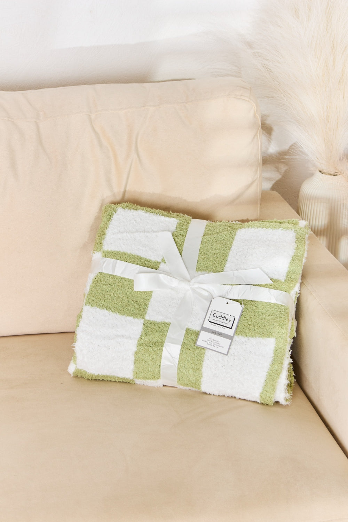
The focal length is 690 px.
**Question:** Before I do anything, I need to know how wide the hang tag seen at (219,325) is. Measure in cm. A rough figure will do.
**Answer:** 6

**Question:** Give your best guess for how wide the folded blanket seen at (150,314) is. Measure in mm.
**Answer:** 369

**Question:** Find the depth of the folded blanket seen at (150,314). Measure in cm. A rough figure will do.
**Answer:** 120

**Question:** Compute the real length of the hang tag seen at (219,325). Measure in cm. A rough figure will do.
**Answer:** 9

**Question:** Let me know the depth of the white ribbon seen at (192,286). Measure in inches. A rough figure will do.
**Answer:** 48

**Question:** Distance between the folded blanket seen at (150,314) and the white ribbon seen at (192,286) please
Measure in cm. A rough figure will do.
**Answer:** 9

